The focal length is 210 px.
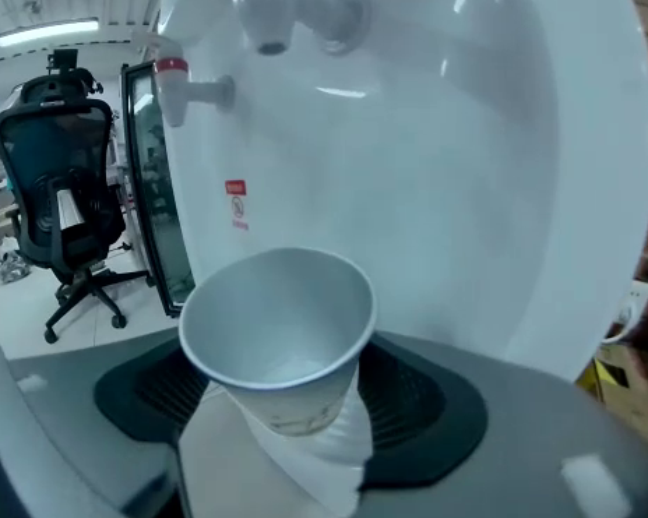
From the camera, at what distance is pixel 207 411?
47.6cm

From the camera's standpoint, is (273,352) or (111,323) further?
(111,323)

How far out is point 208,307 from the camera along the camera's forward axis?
0.262 ft

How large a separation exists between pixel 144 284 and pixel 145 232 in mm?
647

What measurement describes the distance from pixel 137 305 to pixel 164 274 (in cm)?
42.3

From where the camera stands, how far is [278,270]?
0.309 feet

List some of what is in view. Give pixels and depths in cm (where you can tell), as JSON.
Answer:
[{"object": "white paper cup", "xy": [281, 331], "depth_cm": 10.3}, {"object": "red-and-white sticker", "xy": [238, 203]}, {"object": "red tap", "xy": [173, 74], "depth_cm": 7.9}]

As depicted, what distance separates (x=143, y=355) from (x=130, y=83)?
909mm

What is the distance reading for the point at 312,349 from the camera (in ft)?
0.35

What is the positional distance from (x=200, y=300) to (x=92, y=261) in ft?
3.51

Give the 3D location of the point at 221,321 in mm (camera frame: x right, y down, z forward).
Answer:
(-44, 29, 85)

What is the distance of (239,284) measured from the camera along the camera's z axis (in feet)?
0.29

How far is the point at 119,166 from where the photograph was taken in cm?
71.5

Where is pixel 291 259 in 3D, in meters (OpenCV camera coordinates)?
(-0.014, 0.000, 0.093)

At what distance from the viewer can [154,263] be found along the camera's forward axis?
668 millimetres

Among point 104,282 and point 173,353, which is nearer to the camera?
point 173,353

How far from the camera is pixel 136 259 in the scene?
1000 mm

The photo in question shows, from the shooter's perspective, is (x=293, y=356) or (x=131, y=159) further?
(x=131, y=159)
